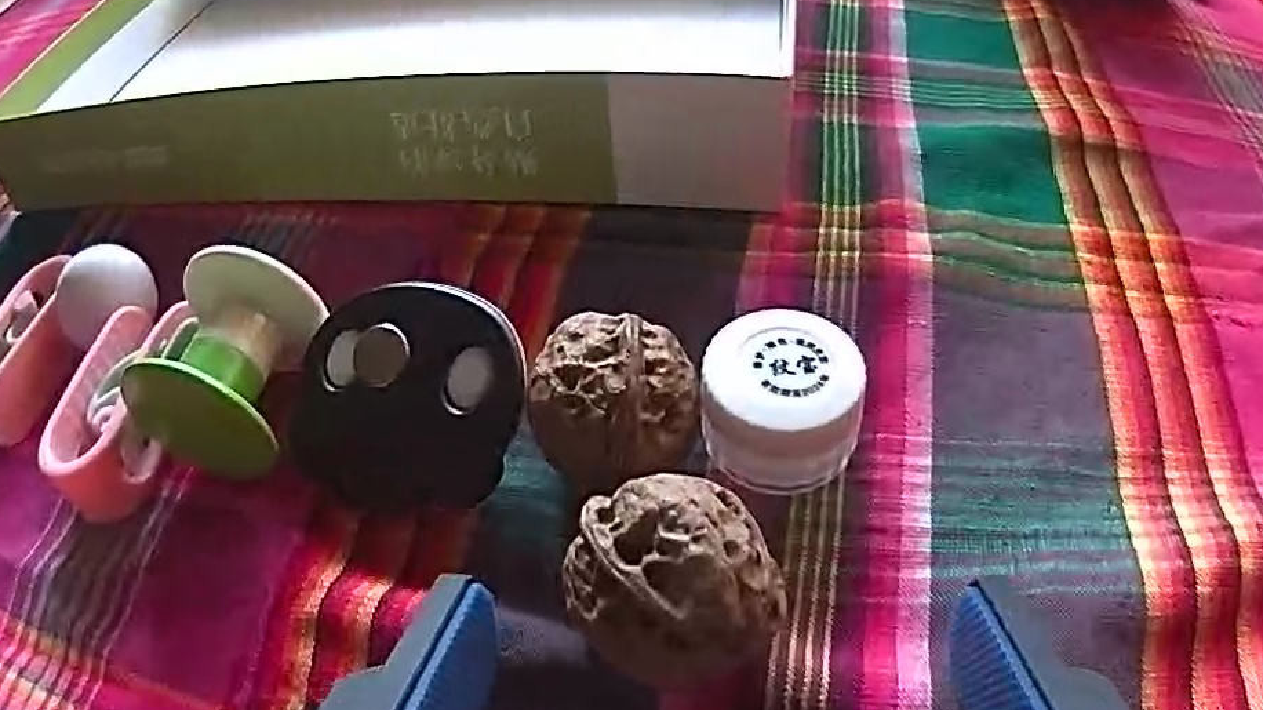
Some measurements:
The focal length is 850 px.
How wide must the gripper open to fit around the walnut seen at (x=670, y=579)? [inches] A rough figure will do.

1 inch

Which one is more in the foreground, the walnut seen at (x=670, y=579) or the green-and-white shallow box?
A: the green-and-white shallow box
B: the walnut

B

